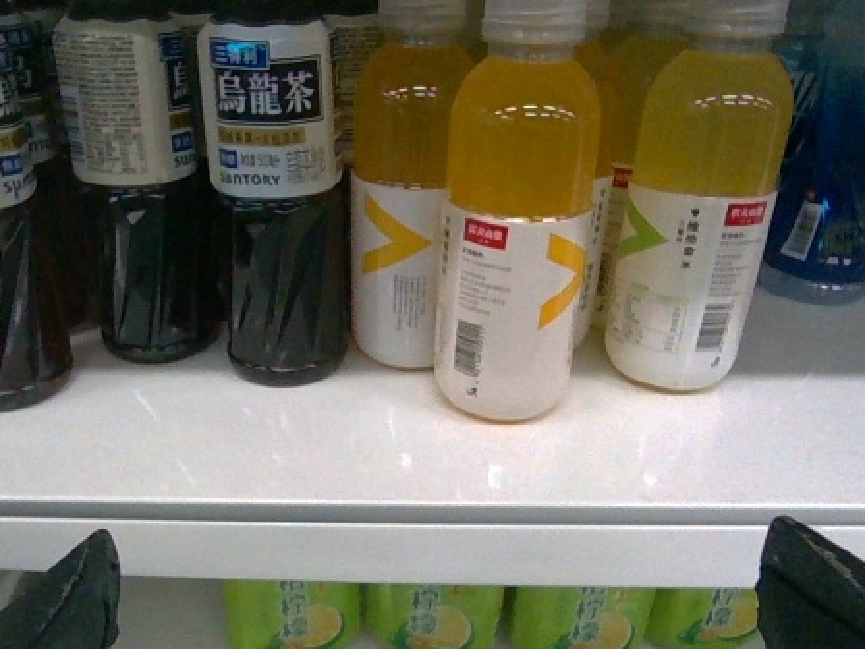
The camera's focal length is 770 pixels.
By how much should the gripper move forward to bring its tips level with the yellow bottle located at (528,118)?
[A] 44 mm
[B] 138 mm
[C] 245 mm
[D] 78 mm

C

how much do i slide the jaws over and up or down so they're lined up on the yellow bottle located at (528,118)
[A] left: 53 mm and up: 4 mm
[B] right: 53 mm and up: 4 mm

B

